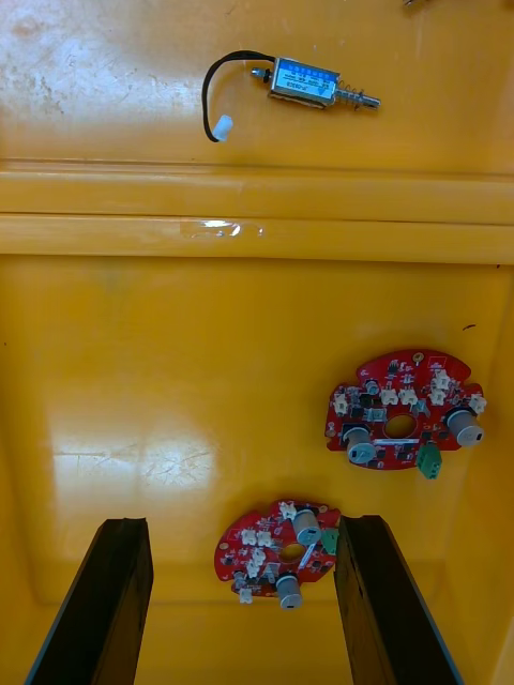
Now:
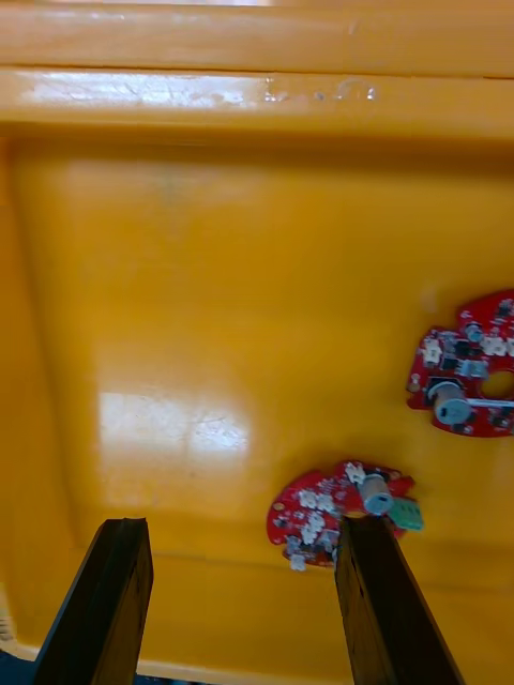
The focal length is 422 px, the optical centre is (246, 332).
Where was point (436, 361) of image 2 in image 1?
[344, 412]
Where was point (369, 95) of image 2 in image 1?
[260, 233]
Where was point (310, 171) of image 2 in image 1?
[229, 263]
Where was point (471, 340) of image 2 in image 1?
[370, 394]
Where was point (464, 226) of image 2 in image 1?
[357, 302]
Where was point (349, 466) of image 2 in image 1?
[283, 504]
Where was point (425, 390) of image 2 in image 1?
[340, 434]
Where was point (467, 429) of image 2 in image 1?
[379, 464]
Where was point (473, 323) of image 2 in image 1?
[371, 379]
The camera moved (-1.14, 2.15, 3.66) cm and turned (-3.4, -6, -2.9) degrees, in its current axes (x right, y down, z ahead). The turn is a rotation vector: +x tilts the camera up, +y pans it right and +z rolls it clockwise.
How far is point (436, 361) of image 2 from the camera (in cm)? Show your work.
Match in image 1: (344, 412)
Lens distortion: small
With the camera's turn undone = (344, 412) rotated by (3.4, 6, 2.9) degrees = (387, 394)
Shift in x = 387 − 436 = -49 px
Pixels from centre = 387 − 246 = 141 px
Depth = (focal length × move right − pixels from centre × move ahead) ÷ shift = (422 × (-1.14) − 141 × 3.66) ÷ (-49) = (-481.08 − 516.06) ÷ (-49) = -997.14 ÷ (-49) = 20.3 cm
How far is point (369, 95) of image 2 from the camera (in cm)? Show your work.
Match in image 1: (260, 233)
Lens distortion: small
With the camera's turn undone = (260, 233) rotated by (3.4, 6, 2.9) degrees = (311, 207)
Shift in y = 207 − 95 = 112 px
Pixels from centre = 207 − 332 = -125 px
Depth = (focal length × move down − pixels from centre × move ahead) ÷ shift = (422 × 2.15 − (-125) × 3.66) ÷ 112 = (907.3 − (-457.5)) ÷ 112 = 1364.8 ÷ 112 = 12.2 cm
